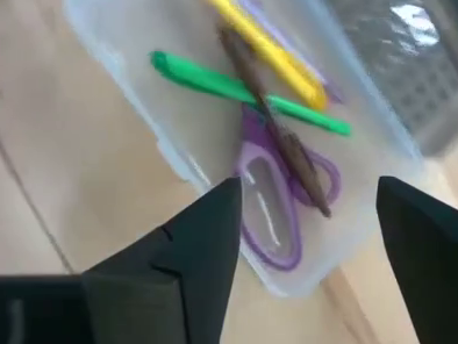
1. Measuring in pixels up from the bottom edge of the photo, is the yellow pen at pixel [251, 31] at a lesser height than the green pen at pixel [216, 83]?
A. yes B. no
B.
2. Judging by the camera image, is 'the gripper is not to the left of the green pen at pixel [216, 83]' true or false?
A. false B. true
B.
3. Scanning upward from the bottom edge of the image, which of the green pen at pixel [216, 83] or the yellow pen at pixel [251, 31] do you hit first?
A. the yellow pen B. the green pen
B.
